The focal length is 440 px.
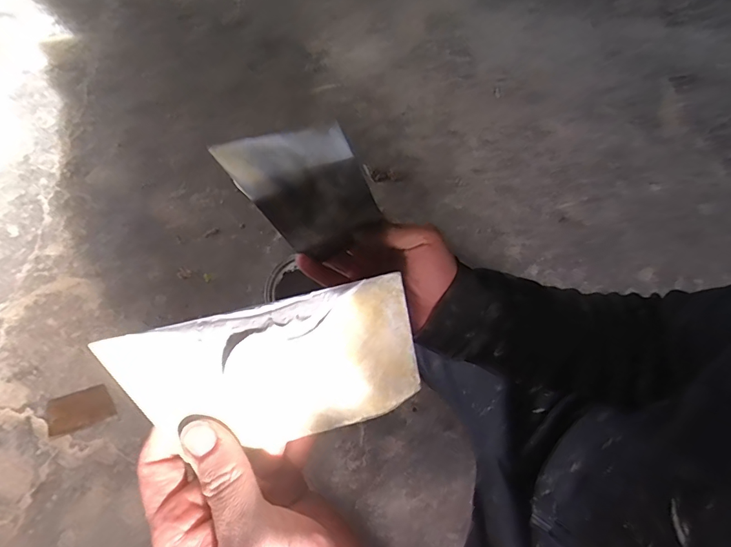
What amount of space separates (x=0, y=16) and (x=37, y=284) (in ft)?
2.776

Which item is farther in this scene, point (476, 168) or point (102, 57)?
point (102, 57)

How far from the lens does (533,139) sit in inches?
42.23

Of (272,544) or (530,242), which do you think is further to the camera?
(530,242)

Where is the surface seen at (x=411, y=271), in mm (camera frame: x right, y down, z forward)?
(39, -1, 369)

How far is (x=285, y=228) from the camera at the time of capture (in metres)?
0.326

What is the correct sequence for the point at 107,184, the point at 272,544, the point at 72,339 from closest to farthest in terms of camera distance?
the point at 272,544 < the point at 72,339 < the point at 107,184

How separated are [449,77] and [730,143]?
2.403 ft

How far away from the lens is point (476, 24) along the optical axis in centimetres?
123.4

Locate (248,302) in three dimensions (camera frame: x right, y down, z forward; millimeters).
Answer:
(-254, 62, 948)

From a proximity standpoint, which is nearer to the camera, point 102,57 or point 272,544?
point 272,544

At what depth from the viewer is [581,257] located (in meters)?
1.003

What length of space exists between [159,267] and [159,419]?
841 mm

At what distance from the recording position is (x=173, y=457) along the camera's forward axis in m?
0.213

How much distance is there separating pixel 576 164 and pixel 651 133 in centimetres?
23.4

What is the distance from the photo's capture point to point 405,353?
0.225 metres

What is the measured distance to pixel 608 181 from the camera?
1.058m

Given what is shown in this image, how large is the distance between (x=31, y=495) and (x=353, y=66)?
4.041 feet

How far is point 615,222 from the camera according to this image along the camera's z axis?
3.357 feet

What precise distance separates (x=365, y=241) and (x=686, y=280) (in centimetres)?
93.9

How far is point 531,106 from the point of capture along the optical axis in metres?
1.158

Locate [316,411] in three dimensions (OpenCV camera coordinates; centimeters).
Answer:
(-2.5, 7.1, 22.4)

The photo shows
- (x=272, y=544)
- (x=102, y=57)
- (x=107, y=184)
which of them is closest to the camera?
(x=272, y=544)
